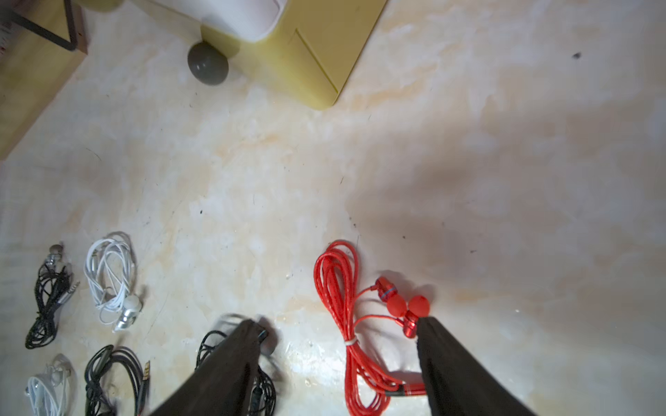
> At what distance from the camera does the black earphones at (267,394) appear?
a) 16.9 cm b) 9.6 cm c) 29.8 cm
a
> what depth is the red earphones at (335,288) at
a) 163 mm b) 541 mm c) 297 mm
a
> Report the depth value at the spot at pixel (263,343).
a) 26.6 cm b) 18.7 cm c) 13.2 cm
b
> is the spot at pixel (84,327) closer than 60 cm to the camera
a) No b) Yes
b
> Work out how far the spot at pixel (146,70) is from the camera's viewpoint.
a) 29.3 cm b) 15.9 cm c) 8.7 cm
a
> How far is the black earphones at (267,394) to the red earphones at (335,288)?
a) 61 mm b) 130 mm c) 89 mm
c
